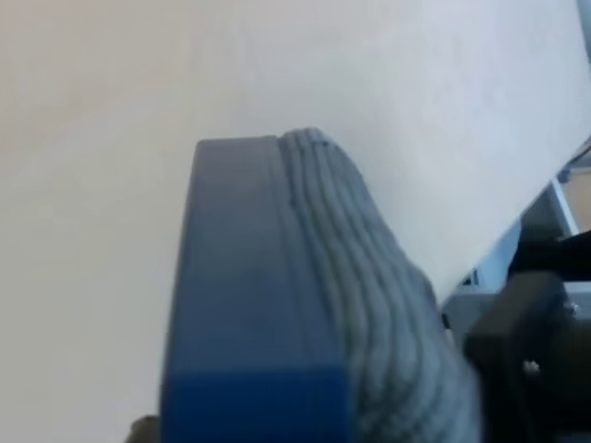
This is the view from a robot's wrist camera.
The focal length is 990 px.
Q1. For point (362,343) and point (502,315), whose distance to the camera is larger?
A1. point (502,315)

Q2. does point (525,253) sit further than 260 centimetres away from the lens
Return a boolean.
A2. false

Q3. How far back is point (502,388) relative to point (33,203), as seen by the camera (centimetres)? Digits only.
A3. 18.4

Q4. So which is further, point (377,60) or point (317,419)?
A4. point (377,60)

